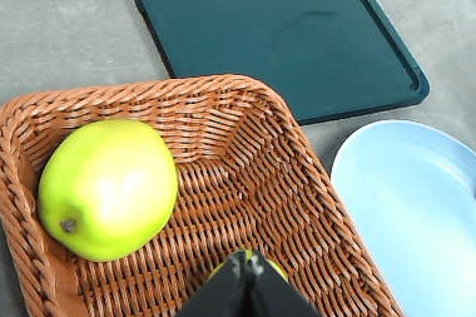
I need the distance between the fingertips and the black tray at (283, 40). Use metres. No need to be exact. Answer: It measures 0.42 m.
